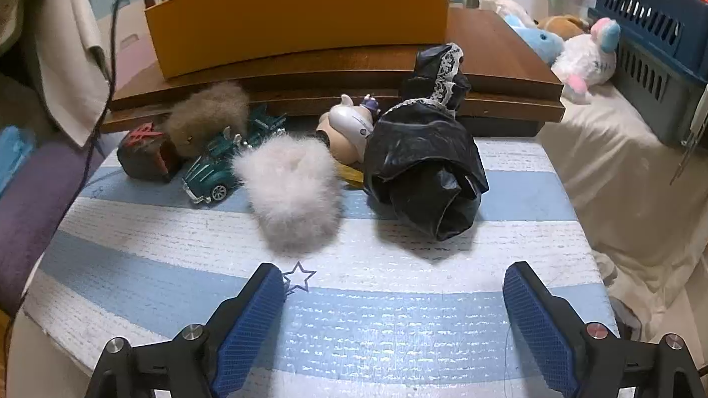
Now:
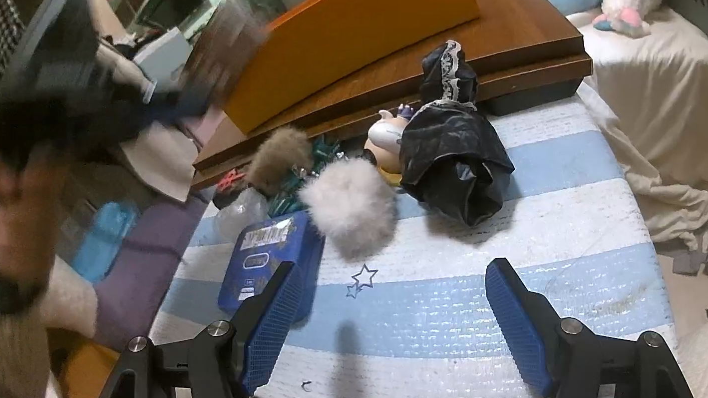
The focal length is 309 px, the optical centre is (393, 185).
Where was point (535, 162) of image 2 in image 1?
[498, 189]
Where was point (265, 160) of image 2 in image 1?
[199, 112]
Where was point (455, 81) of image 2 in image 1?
[450, 84]
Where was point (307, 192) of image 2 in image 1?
[245, 162]
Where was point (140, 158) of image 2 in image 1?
[53, 86]
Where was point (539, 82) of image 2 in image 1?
[509, 114]
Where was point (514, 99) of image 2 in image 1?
[479, 123]
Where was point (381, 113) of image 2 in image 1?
[343, 98]
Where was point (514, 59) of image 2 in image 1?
[492, 85]
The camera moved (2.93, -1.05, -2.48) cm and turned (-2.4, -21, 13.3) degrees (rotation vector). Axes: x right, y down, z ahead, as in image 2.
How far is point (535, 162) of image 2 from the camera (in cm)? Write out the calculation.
Same point in image 1: (498, 189)
Lens distortion: too large to triangulate
Depth ≈ 15.2 cm
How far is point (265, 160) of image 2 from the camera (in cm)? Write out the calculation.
Same point in image 1: (199, 112)
Lens distortion: too large to triangulate
Depth ≈ 20.9 cm
